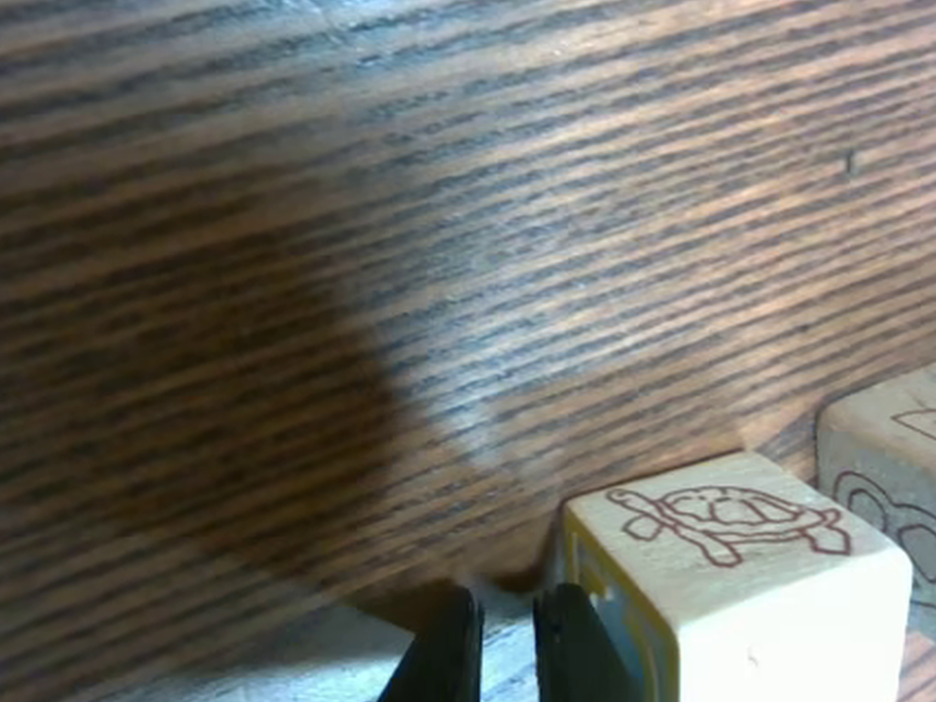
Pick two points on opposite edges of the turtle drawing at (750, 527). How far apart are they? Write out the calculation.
Actual size ≈ 2.5 cm
Opposite edges: (624, 527), (837, 527)
Size in pixels = 837 − 624 = 213 px
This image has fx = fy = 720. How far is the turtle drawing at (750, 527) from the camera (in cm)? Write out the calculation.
Distance = focal length × actual size / size in pixels = 720 × 2.5 / 213 = 8.5 cm
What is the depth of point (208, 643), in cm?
8.7
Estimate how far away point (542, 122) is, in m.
0.08
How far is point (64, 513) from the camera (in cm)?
7.7
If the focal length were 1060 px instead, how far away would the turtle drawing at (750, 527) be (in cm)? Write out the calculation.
Distance = focal length × actual size / size in pixels = 1060 × 2.5 / 213 = 12.4 cm
